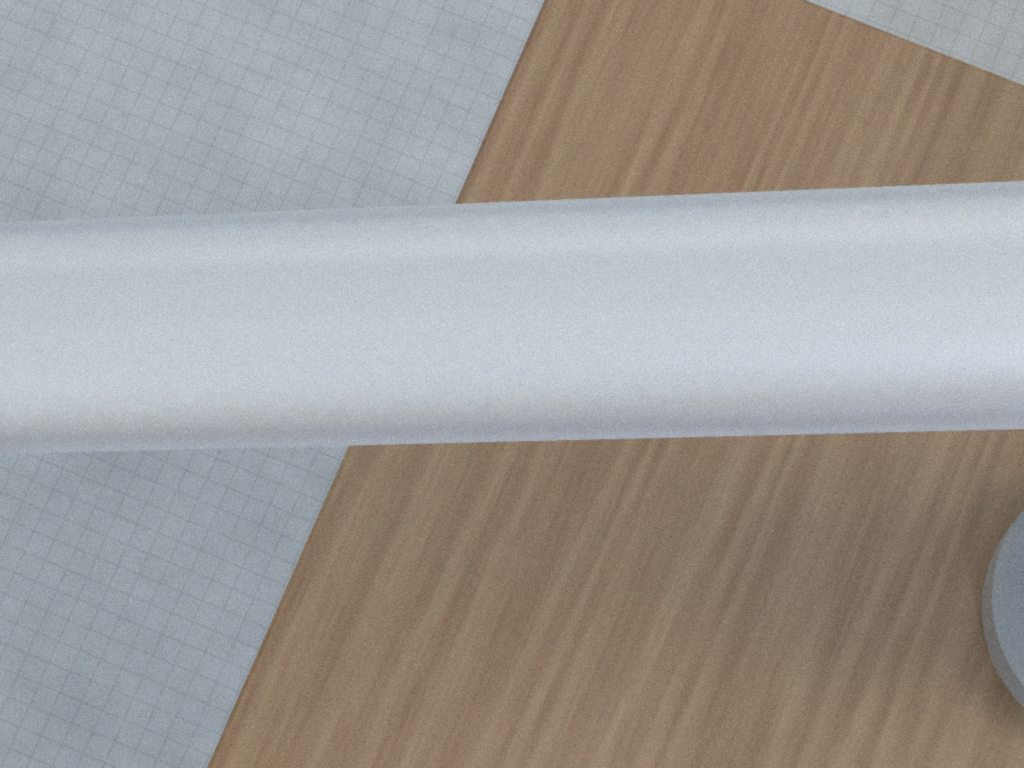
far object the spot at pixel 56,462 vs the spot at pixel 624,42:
spot at pixel 56,462
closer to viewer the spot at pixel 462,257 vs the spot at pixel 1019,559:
spot at pixel 462,257
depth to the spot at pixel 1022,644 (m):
1.3
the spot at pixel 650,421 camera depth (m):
0.8
